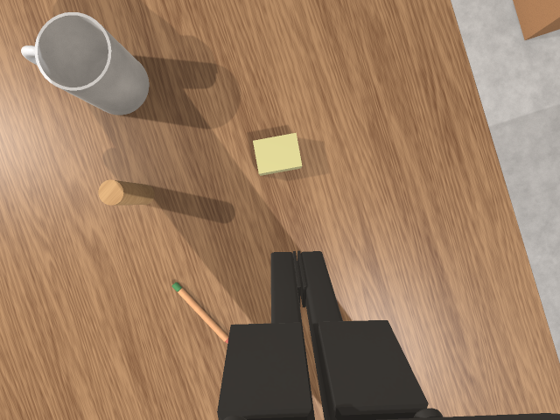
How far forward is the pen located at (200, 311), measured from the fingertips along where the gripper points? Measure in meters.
Approx. 0.176 m.
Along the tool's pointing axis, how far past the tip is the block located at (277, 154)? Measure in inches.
The block located at (277, 154): 9.3 in.
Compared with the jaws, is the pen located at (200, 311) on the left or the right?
Left, judging by the image.
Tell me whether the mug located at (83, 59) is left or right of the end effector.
Hmm, left.
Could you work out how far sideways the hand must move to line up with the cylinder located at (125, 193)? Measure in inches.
Around 6.4 in left.
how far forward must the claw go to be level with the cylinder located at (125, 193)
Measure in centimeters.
It's 18.4 cm.
